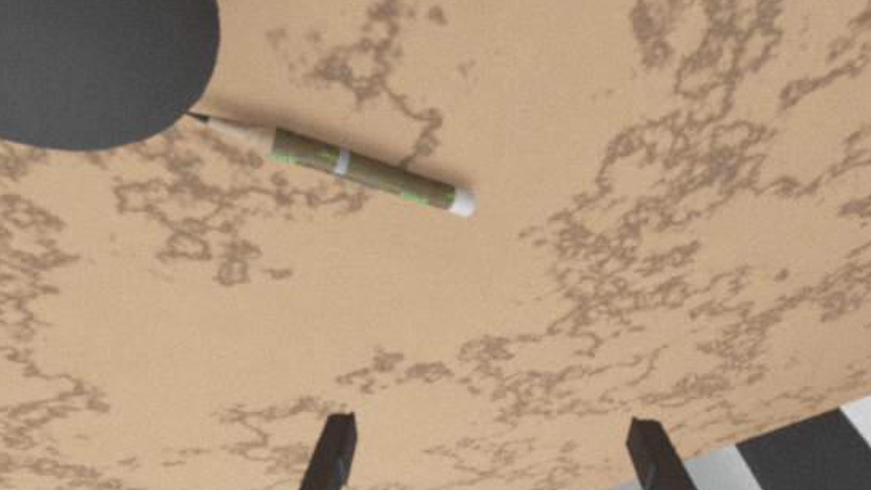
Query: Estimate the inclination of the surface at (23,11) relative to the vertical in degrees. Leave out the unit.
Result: 67
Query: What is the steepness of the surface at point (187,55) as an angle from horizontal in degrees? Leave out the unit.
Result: 63
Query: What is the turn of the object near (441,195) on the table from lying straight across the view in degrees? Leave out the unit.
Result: 29
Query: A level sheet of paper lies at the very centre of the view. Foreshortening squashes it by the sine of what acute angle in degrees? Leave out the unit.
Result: 43
